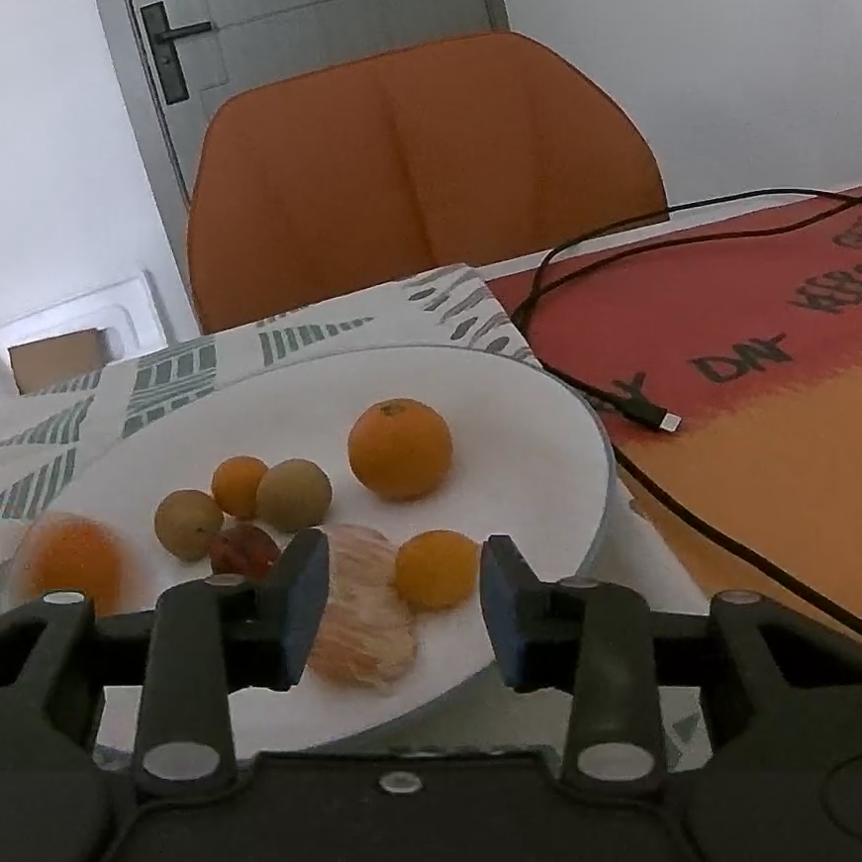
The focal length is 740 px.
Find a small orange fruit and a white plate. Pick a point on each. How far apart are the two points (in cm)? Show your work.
Small orange fruit: at (398, 448), depth ≈ 26.4 cm
White plate: at (535, 466), depth ≈ 24.0 cm
Gap in the image plane ≈ 4.6 cm
Depth gap = 26.4 − 24.0 = 2.4 cm
Straight-line distance = √(gap in the image plane² + depth gap²) = √(4.6² + 2.4²) = 5.2 cm
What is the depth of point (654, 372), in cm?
33.7
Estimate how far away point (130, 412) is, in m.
0.414
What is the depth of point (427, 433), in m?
0.265
